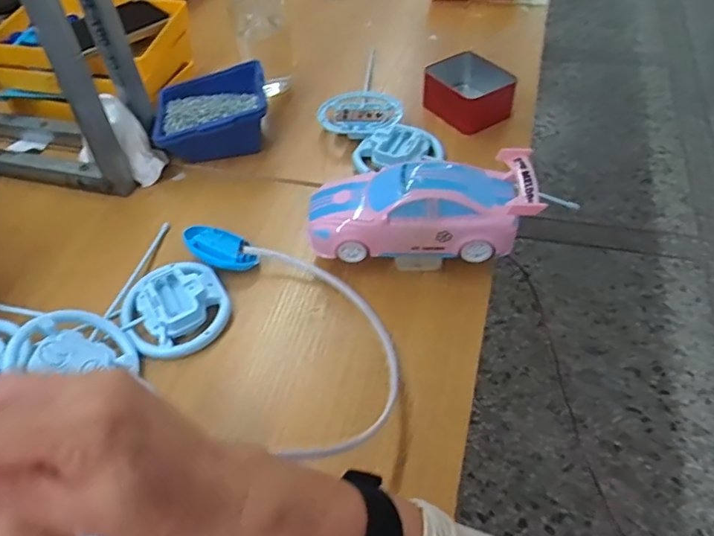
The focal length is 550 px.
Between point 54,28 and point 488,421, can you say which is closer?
point 54,28

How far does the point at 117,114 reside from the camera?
0.611 metres

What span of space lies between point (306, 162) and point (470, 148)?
20.1cm

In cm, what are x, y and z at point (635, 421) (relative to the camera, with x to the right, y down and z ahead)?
(58.3, 32.4, 121.3)

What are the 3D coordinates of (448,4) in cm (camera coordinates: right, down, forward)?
(14.2, -41.1, 87.3)

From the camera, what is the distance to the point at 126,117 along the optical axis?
0.615 metres

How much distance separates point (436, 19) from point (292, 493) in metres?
0.830

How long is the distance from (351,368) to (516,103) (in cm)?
39.5

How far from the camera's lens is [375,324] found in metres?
0.499

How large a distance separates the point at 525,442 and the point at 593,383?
8.37 inches

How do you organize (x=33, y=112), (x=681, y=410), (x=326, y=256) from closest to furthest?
1. (x=326, y=256)
2. (x=33, y=112)
3. (x=681, y=410)

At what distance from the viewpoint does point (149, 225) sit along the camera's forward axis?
0.617 metres

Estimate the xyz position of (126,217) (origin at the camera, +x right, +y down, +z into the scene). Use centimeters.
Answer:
(-26.8, -5.8, 62.0)

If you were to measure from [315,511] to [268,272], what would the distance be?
0.327m

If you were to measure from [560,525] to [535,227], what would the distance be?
792 mm

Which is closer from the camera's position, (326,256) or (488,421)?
(326,256)

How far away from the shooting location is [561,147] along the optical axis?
1544mm

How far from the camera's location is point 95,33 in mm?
559

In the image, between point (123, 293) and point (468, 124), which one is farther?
point (468, 124)

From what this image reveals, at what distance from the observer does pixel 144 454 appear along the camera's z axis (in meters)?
0.216

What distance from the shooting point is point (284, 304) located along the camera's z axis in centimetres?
52.9

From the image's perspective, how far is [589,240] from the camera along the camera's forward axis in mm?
1547

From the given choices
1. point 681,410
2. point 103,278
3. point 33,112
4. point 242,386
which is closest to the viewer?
point 242,386
